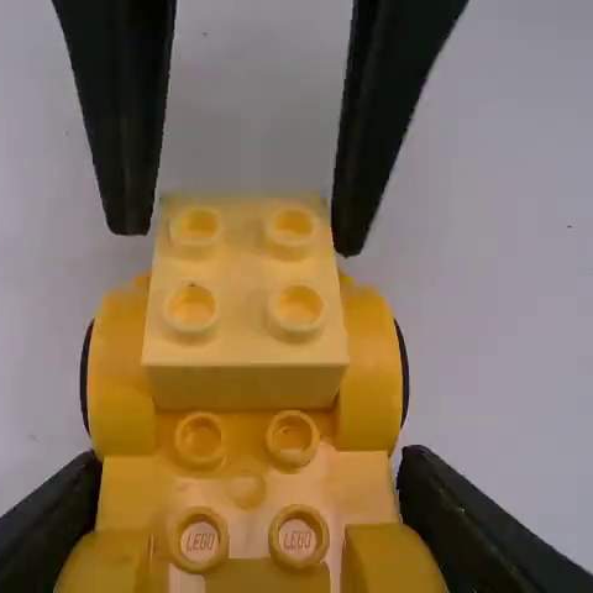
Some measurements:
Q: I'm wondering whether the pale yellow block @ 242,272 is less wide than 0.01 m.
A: no
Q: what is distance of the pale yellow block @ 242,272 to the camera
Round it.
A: roughly 8 cm
